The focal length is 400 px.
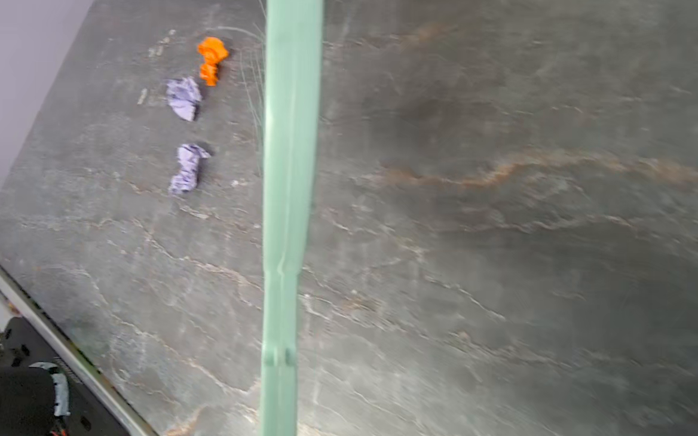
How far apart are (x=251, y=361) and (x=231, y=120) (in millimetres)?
194

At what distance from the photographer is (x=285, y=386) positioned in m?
0.08

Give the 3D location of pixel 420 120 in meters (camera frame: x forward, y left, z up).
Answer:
(0.297, -0.045, 0.061)

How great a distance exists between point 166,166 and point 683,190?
1.174 ft

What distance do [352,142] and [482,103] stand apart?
0.09 meters

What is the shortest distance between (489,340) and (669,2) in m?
0.21

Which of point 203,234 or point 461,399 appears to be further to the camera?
point 203,234

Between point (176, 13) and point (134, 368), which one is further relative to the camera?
point (176, 13)

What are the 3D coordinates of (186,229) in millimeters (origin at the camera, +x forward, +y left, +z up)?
(330, 142, -9)

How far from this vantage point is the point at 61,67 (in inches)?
17.79

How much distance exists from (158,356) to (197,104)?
0.710 ft

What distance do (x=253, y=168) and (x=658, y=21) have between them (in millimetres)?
263

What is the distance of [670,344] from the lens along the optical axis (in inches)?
8.88

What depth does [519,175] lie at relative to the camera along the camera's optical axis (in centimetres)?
26.9

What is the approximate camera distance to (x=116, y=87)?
410 millimetres

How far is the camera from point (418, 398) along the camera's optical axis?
0.805 ft

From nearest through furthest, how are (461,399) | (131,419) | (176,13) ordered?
1. (461,399)
2. (131,419)
3. (176,13)

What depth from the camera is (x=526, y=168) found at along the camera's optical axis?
10.61 inches

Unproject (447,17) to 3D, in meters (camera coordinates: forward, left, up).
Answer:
(0.316, -0.064, 0.131)

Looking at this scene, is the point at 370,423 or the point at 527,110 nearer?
the point at 370,423

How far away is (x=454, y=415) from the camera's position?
0.24m

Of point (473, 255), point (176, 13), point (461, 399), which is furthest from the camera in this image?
point (176, 13)

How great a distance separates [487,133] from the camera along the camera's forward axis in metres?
0.28
